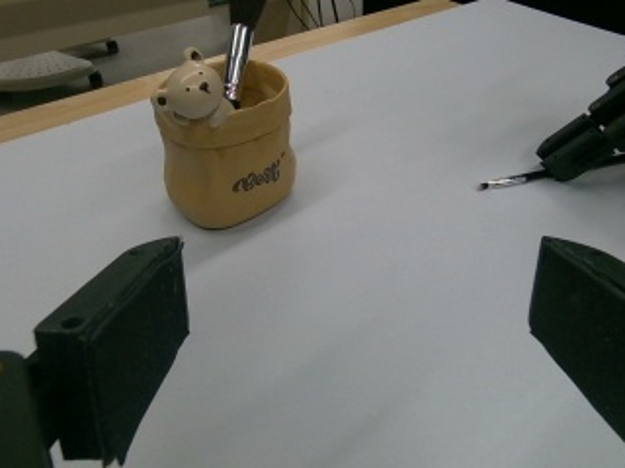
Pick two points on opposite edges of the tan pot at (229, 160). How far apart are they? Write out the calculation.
Actual size ≈ 7.3 cm
Edges: (164, 154), (288, 137)
Size in the image = √((288 − 164)² + (154 − 137)²) = 125 px
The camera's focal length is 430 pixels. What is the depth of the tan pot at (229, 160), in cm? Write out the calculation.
Distance from the camera = focal length × actual size / size in the image = 430 × 7.3 / 125 = 25.1 cm
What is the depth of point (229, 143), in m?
0.231
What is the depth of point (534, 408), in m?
0.188
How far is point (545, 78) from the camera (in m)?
0.427
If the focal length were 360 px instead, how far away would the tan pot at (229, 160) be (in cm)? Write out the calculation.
Distance from the camera = focal length × actual size / size in the image = 360 × 7.3 / 125 = 21.0 cm
